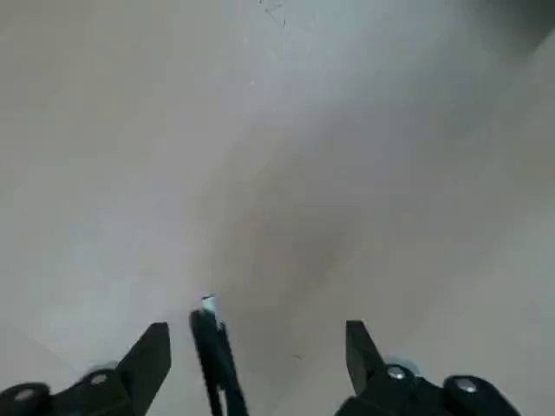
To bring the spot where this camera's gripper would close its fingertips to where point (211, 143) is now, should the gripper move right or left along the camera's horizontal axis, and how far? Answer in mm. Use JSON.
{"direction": "left", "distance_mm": 58}

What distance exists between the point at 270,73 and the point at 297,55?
0.099 feet

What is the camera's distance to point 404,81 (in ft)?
1.029

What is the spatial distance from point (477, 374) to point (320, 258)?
0.726 feet

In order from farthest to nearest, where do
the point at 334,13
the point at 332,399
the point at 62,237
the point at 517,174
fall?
the point at 332,399 → the point at 62,237 → the point at 517,174 → the point at 334,13

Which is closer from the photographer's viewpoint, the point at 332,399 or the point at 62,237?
the point at 62,237

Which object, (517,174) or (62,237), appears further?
(62,237)

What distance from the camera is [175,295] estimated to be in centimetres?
36.3

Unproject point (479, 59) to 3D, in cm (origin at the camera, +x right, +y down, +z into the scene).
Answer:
(18.6, -13.9, 30.8)

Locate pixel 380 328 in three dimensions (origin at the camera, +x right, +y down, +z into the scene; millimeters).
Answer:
(110, 128, 362)

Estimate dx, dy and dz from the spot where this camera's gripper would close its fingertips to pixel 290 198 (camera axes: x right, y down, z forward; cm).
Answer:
(2.1, -6.5, 18.3)

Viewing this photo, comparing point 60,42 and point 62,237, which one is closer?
point 60,42

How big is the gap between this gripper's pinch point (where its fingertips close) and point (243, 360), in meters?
0.250

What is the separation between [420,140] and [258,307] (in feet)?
0.777

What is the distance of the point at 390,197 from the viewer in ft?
1.098

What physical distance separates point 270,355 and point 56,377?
0.833 feet

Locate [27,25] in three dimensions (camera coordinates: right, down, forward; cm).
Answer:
(-23.8, -17.5, 31.7)

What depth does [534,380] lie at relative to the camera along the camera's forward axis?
0.367m

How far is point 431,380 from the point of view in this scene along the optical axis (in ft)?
1.221

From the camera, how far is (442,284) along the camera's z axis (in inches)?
13.78

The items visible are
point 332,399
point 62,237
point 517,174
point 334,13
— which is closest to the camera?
point 334,13

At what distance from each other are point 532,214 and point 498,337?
137mm

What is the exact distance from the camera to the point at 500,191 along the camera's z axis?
0.330 m

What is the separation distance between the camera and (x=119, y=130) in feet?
1.091

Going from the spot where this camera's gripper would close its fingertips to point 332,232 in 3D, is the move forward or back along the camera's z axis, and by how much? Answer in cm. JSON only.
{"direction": "forward", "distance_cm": 18.8}

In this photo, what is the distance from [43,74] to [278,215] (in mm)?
268

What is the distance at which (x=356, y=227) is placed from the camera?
1.122ft
